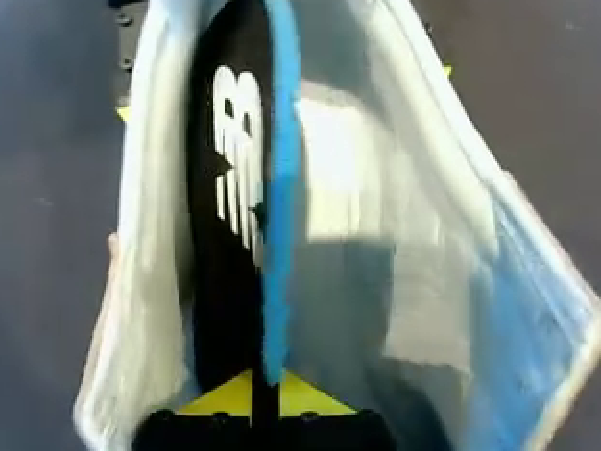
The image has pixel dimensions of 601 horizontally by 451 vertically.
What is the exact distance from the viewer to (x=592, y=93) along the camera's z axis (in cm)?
17.3

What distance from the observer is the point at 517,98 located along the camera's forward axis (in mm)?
175

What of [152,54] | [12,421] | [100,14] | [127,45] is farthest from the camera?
[100,14]

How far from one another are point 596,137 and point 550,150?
3.6 centimetres

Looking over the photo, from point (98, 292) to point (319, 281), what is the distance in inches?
4.15

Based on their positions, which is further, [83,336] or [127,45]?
[83,336]

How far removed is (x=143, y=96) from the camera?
9.1cm

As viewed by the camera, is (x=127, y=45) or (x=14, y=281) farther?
(x=14, y=281)

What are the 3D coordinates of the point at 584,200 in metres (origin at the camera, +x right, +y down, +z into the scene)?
(0.144, -0.012, 0.167)

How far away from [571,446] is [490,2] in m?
0.24

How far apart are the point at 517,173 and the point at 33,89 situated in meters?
0.27

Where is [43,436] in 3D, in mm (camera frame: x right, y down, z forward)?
(-139, 118, 167)

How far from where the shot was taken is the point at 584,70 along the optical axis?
0.572 ft

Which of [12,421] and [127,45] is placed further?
[12,421]

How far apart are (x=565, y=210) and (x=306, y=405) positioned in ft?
0.52

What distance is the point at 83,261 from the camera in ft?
0.58

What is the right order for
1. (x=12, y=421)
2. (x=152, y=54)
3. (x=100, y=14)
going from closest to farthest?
(x=152, y=54), (x=12, y=421), (x=100, y=14)

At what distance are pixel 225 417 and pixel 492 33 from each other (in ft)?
0.69

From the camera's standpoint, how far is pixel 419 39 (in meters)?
0.09

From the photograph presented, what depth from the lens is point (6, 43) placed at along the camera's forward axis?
0.20 metres

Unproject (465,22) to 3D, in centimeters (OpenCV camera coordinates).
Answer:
(8.9, -10.6, 18.1)

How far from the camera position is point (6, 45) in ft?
0.66

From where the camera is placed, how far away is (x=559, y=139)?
0.17 m
